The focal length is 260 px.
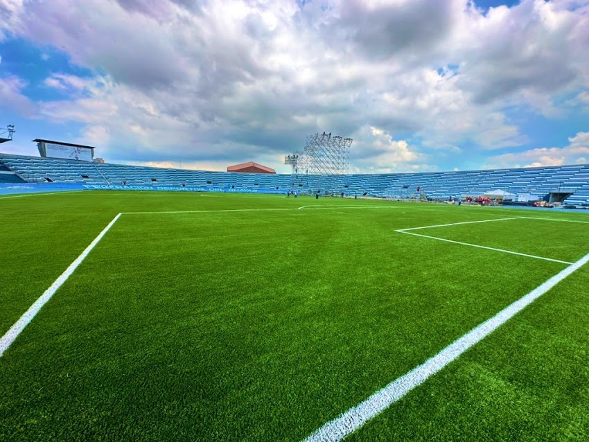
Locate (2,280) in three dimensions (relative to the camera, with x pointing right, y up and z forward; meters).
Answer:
(-3.83, -0.79, 3.35)

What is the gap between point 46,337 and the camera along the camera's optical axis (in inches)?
86.3

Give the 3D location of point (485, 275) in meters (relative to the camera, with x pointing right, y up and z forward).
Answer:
(3.08, -0.88, 4.12)

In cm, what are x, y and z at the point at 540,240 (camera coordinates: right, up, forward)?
(717, -55, 743)

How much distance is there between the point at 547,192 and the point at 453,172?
2036 cm

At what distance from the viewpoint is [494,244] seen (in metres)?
6.46

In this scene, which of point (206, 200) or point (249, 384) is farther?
point (206, 200)

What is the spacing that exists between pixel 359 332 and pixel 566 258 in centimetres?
589

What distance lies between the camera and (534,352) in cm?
219

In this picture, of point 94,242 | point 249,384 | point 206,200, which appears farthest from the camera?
point 206,200

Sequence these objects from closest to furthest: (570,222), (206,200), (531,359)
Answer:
(531,359) → (570,222) → (206,200)

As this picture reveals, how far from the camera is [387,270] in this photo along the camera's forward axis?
4207mm

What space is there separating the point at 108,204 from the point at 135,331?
1660cm

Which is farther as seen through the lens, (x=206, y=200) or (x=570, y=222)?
(x=206, y=200)

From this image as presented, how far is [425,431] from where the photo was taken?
148cm

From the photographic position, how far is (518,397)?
1742mm

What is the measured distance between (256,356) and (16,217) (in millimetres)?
11275

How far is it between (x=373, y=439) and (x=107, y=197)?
101 feet

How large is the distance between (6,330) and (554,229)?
14.8 metres

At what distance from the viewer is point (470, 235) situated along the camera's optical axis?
25.8ft

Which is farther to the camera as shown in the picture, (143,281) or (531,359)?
(143,281)

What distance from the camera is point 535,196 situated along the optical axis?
146 feet

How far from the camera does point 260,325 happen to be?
8.13ft
